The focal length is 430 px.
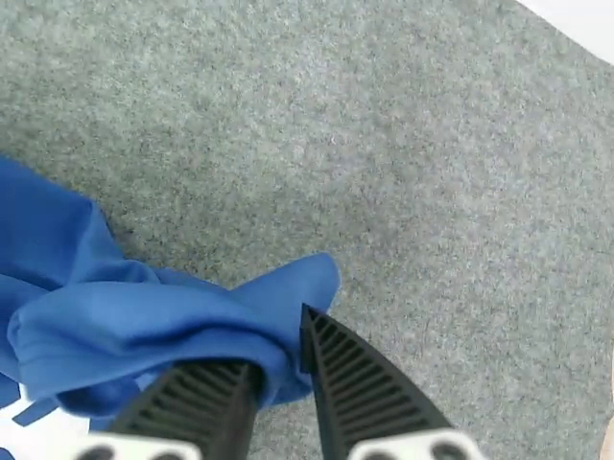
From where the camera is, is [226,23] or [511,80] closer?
[226,23]

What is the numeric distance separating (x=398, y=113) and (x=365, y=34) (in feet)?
0.199

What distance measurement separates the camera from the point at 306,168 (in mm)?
291

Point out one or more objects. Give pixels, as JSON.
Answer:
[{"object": "blue shirt", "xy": [144, 325]}]

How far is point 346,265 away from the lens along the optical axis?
30.2 centimetres

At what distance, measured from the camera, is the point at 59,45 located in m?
0.234

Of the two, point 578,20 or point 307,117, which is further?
point 578,20

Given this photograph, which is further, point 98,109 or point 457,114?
point 457,114

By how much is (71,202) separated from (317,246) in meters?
0.149

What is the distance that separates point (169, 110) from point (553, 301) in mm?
350

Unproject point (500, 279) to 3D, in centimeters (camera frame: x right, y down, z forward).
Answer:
(16.2, 4.4, 35.9)

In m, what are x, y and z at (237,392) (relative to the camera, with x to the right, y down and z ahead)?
(-0.014, 0.036, 0.094)

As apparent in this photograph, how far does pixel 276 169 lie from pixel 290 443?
0.177 m

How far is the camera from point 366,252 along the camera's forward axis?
0.308m

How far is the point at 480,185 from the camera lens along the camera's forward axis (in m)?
0.351

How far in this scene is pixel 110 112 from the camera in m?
0.244

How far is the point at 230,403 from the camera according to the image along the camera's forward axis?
0.090m

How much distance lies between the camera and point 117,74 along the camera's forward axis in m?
0.245
